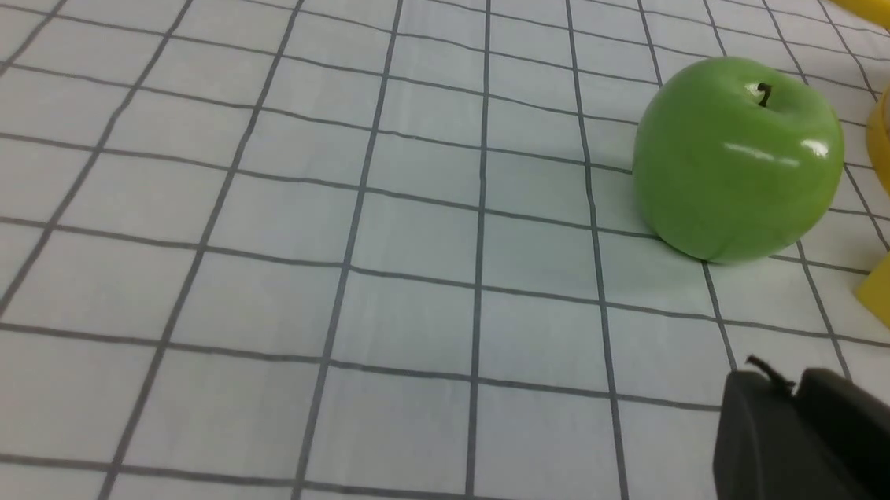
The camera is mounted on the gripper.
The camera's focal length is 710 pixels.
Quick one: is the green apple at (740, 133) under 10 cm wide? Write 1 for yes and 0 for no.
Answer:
1
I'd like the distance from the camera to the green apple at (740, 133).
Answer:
Looks like 25.4 cm.
